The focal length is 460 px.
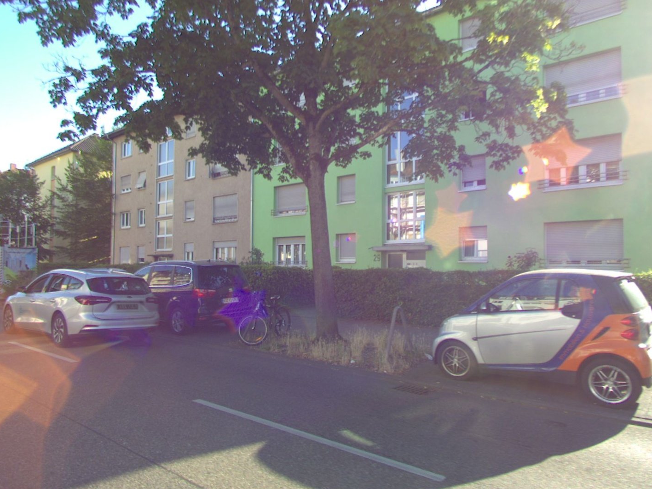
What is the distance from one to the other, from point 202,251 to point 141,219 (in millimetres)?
8717

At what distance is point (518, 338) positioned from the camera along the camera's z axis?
6029 millimetres

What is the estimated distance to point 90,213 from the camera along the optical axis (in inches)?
1375

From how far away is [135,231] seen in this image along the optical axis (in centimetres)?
3379

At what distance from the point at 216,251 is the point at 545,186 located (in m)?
18.5

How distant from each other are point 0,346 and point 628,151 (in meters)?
18.1

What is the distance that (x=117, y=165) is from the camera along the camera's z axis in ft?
118

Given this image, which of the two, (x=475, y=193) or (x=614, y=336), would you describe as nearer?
(x=614, y=336)

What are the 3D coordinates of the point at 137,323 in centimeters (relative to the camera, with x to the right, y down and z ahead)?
(-330, 135, 781)

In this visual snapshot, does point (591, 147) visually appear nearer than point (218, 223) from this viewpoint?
Yes

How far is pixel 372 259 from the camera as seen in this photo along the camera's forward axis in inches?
815

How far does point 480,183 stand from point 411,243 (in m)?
3.60

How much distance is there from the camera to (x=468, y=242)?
18552 mm

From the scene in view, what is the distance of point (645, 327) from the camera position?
5.39 metres

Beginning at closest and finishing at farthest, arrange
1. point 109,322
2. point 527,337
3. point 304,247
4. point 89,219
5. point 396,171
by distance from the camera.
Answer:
1. point 527,337
2. point 109,322
3. point 396,171
4. point 304,247
5. point 89,219

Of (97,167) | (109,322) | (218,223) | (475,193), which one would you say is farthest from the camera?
(97,167)

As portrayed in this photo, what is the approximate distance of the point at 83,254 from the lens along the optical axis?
37.0 m

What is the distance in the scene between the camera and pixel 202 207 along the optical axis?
28.9 meters

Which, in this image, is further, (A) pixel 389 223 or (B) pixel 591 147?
(A) pixel 389 223

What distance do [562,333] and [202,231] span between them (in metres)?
25.5

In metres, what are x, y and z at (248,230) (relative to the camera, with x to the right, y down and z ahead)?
(-4.52, -0.80, 26.22)

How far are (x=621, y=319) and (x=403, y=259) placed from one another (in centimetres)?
1496

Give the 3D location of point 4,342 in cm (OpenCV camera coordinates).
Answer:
(-709, 210, 961)
